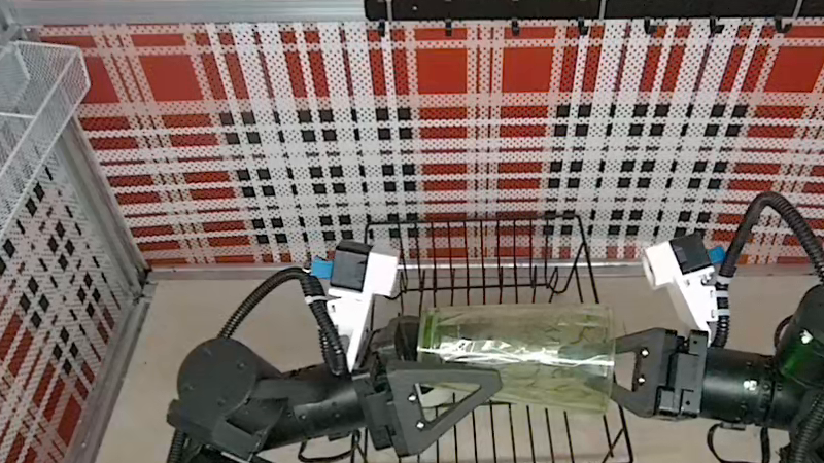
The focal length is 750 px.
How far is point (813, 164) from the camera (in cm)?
113.2
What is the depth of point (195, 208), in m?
1.184
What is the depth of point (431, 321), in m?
0.554
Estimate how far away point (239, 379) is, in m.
0.502
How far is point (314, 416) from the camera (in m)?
0.564
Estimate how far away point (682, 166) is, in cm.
115.2
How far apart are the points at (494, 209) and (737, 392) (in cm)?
72.3
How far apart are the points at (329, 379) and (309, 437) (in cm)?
5.1
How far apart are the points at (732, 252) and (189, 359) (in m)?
0.410
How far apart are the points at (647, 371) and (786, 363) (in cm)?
9.8
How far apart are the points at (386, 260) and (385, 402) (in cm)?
10.4
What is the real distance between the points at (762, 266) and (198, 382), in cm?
102.8
